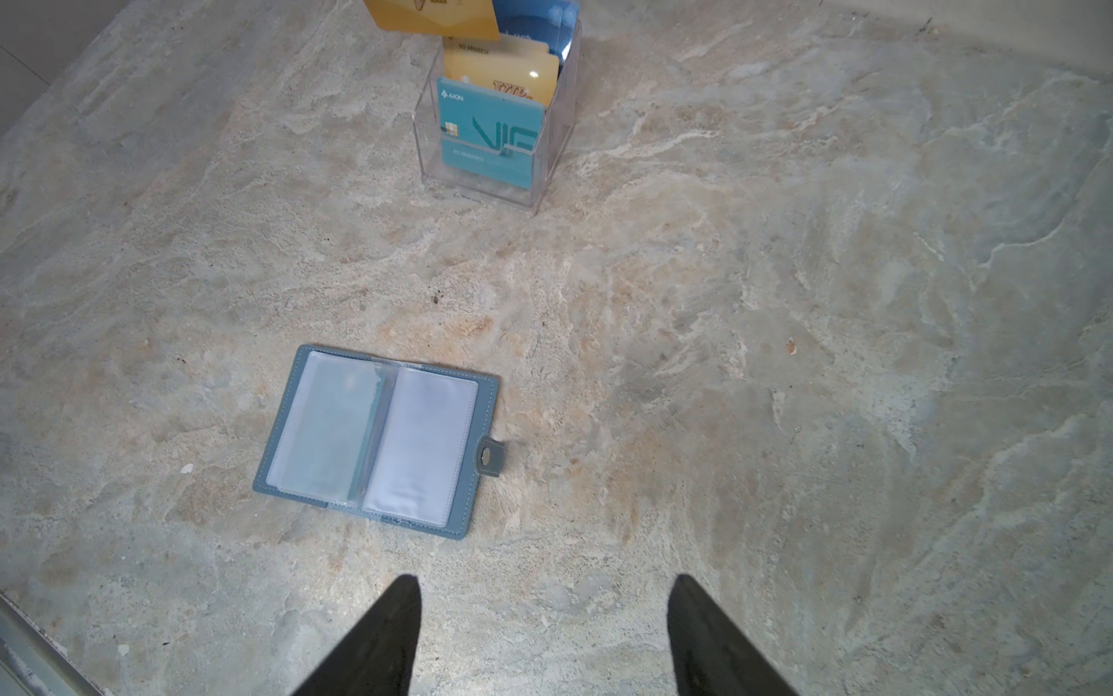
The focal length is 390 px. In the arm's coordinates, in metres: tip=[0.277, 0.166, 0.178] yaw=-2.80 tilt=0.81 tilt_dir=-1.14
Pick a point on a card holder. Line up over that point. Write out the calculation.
Card holder: pixel (380, 445)
Going straight down, the gripper lands at: (558, 551)
Error right in the image: about -0.121 m
Error up in the image: about 0.065 m
Image right, in the arm's axes = (cos(yaw), sin(yaw)) = (cos(-2.80), sin(-2.80)) = (-0.942, -0.335)
Image up, in the arm's axes = (-sin(yaw), cos(yaw)) = (0.335, -0.942)
Move = error right * image right + error up * image up = -0.121 * (-0.942, -0.335) + 0.065 * (0.335, -0.942) = (0.136, -0.021) m
New position = tip + move = (0.277, 0.166) + (0.136, -0.021) = (0.413, 0.145) m
Distance to move = sqrt(0.136^2 + (-0.021)^2) = 0.138 m
Lined up before moving (within 0.02 m)? 0.138 >= 0.02, so no
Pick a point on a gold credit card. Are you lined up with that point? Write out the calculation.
Gold credit card: pixel (516, 73)
Going straight down, the gripper lands at: (558, 551)
Error right in the image: about -0.020 m
Error up in the image: about 0.313 m
Image right, in the arm's axes = (cos(yaw), sin(yaw)) = (cos(-2.80), sin(-2.80)) = (-0.942, -0.335)
Image up, in the arm's axes = (-sin(yaw), cos(yaw)) = (0.335, -0.942)
Move = error right * image right + error up * image up = -0.020 * (-0.942, -0.335) + 0.313 * (0.335, -0.942) = (0.124, -0.288) m
New position = tip + move = (0.277, 0.166) + (0.124, -0.288) = (0.401, -0.122) m
Distance to move = sqrt(0.124^2 + (-0.288)^2) = 0.314 m
Lined up (within 0.02 m)? 0.314 >= 0.02, so no
